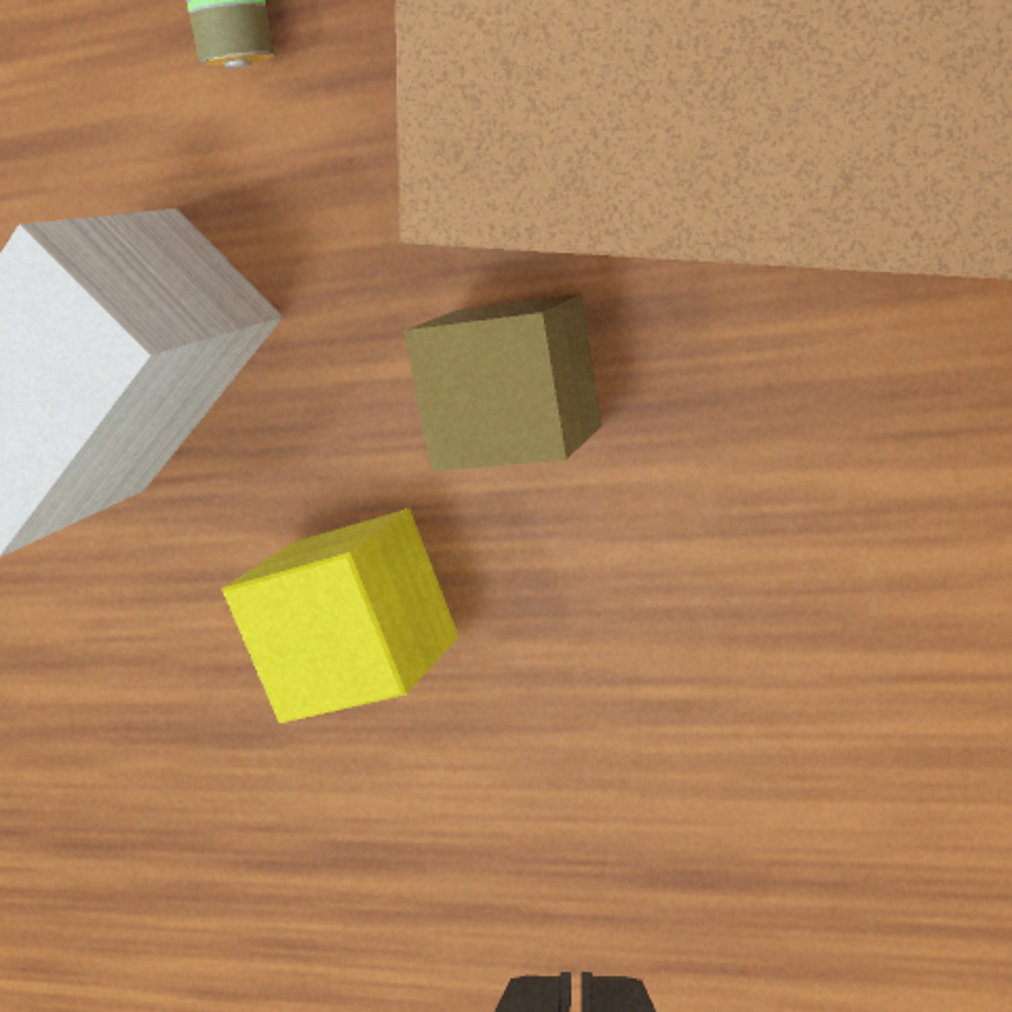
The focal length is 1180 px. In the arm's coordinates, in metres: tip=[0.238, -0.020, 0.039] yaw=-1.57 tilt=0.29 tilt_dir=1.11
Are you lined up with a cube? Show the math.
Cube: at (504, 382)
Spot straight below the gripper: (746, 560)
Offset right in the picture ~ -0.042 m
Offset up in the picture ~ 0.039 m
Picture right, in the arm's axes = (cos(yaw), sin(yaw)) = (cos(-1.57), sin(-1.57)) = (0.001, -1.000)
Picture up, in the arm's axes = (-sin(yaw), cos(yaw)) = (1.000, 0.001)
Move = offset right * picture right + offset up * picture up = -0.042 * (0.001, -1.000) + 0.039 * (1.000, 0.001) = (0.039, 0.042) m
Goal = tip + move = (0.238, -0.020) + (0.039, 0.042) = (0.277, 0.022) m
Distance to move = sqrt(0.039**2 + 0.042**2) = 0.057 m
Lined up (within 0.02 m)? 0.057 >= 0.02, so no
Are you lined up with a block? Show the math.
Block: at (342, 616)
Spot straight below the gripper: (746, 560)
Offset right in the picture ~ -0.075 m
Offset up in the picture ~ -0.009 m
Picture right, in the arm's axes = (cos(yaw), sin(yaw)) = (cos(-1.57), sin(-1.57)) = (0.001, -1.000)
Picture up, in the arm's axes = (-sin(yaw), cos(yaw)) = (1.000, 0.001)
Move = offset right * picture right + offset up * picture up = -0.075 * (0.001, -1.000) + (-0.009) * (1.000, 0.001) = (-0.009, 0.075) m
Goal = tip + move = (0.238, -0.020) + (-0.009, 0.075) = (0.229, 0.055) m
Distance to move = sqrt((-0.009)**2 + 0.075**2) = 0.076 m
Lined up (within 0.02 m)? 0.076 >= 0.02, so no
